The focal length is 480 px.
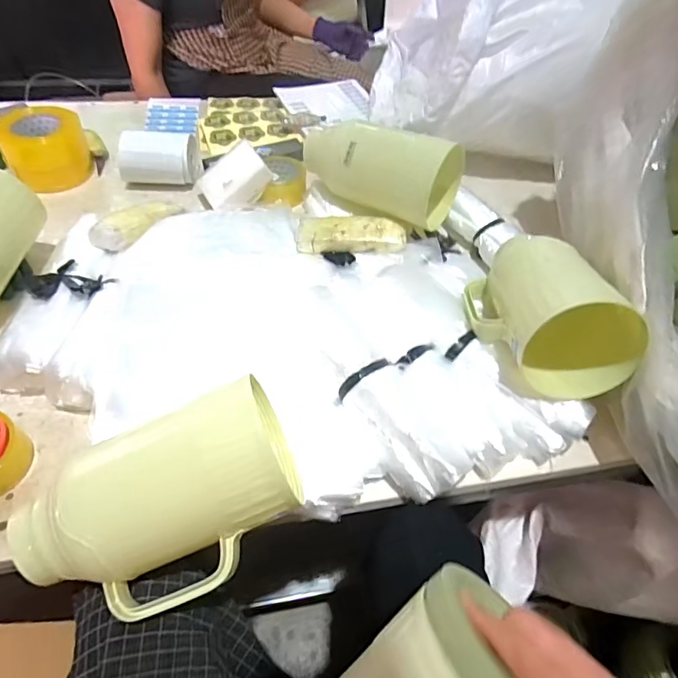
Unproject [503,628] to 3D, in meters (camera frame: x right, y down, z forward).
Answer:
(0.103, 0.181, 0.302)

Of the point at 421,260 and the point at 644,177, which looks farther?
the point at 421,260

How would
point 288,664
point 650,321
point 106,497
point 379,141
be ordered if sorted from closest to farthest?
point 106,497 < point 650,321 < point 379,141 < point 288,664

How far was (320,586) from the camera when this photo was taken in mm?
929

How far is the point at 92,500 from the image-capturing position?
1.368ft

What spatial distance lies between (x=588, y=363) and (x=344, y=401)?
0.30 meters

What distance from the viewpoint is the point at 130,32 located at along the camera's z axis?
45.15 inches

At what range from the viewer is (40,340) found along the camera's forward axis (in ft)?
1.97

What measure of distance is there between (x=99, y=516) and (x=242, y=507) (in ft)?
0.40

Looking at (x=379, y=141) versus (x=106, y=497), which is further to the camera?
(x=379, y=141)

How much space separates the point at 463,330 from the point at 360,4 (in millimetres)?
2036

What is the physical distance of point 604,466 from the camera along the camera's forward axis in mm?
610

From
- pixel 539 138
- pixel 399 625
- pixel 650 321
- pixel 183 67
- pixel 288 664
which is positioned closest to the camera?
pixel 399 625

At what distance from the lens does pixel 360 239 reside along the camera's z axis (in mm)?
768

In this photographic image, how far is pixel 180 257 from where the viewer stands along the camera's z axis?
0.72 metres

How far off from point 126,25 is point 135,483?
3.835 ft

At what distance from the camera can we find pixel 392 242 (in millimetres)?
763

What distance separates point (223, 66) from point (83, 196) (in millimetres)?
616

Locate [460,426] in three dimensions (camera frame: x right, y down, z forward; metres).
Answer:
(0.143, 0.103, 0.568)

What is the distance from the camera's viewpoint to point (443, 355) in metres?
0.64

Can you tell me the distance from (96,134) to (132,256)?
1.374 feet

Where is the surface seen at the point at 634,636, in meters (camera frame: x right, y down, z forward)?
(0.508, 0.510, 0.828)

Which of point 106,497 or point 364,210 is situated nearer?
point 106,497
